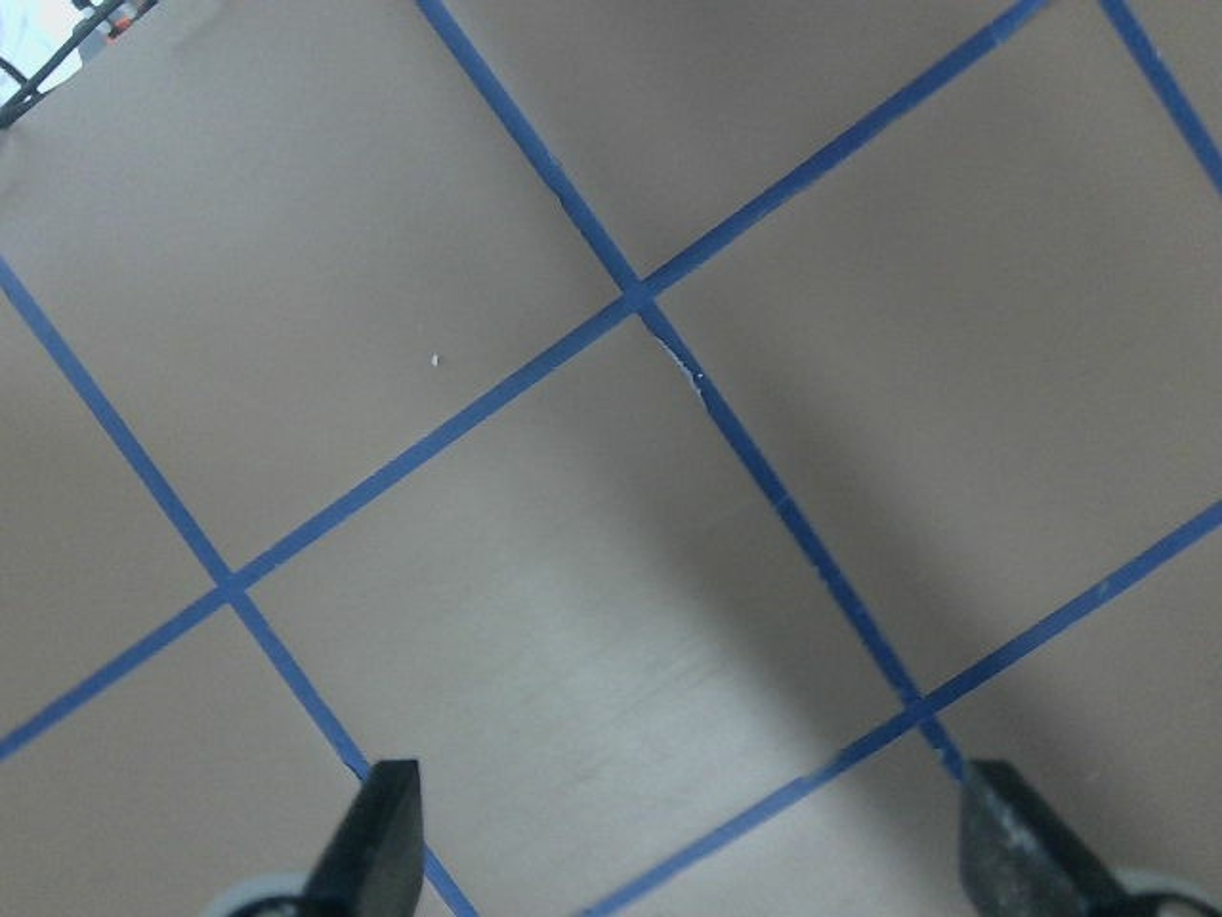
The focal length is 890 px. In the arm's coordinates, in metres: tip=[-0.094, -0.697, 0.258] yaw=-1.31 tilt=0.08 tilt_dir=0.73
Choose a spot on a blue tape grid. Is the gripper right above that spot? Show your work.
Blue tape grid: at (923, 707)
Spot straight below the gripper: (666, 557)
Error right in the picture ≈ 0.122 m
Error up in the picture ≈ -0.075 m
Picture right, in the arm's axes = (cos(yaw), sin(yaw)) = (cos(-1.31), sin(-1.31)) = (0.258, -0.966)
Picture up, in the arm's axes = (-sin(yaw), cos(yaw)) = (0.966, 0.258)
Move = error right × picture right + error up × picture up = 0.122 × (0.258, -0.966) + (-0.075) × (0.966, 0.258) = (-0.041, -0.137) m
Target = tip + move = (-0.094, -0.697) + (-0.041, -0.137) = (-0.135, -0.834) m
Length of the move = √((-0.041)² + (-0.137)²) = 0.143 m
Lined up (within 0.02 m)? 0.143 ≥ 0.02, so no
